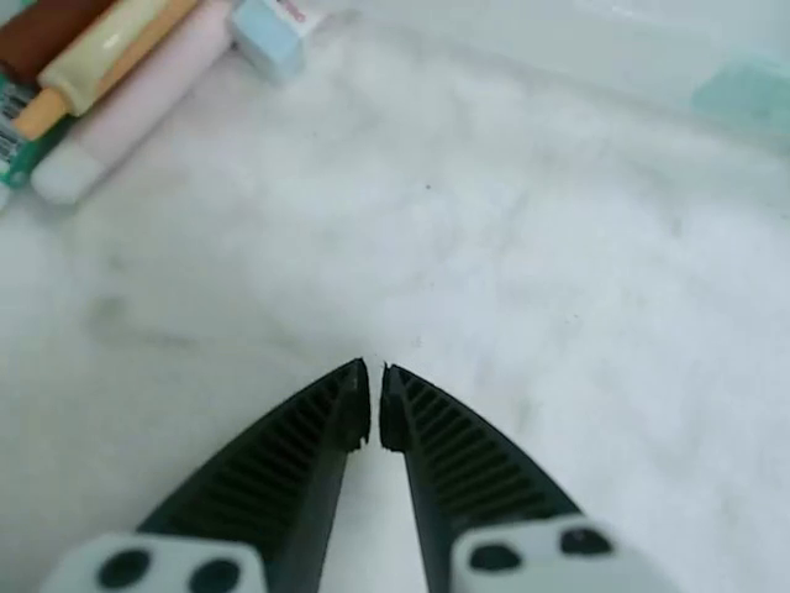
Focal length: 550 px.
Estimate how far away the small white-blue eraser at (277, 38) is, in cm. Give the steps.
Actual span ~ 1.7 cm
Endpoints: (231, 21), (303, 48)
Apparent span = sqrt((303 - 231)**2 + (48 - 21)**2) = 77 px
Depth = focal length * actual span / apparent span = 550 * 1.7 / 77 = 12.1 cm
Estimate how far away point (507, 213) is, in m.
0.142
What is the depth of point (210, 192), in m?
0.140
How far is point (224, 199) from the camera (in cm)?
14.0
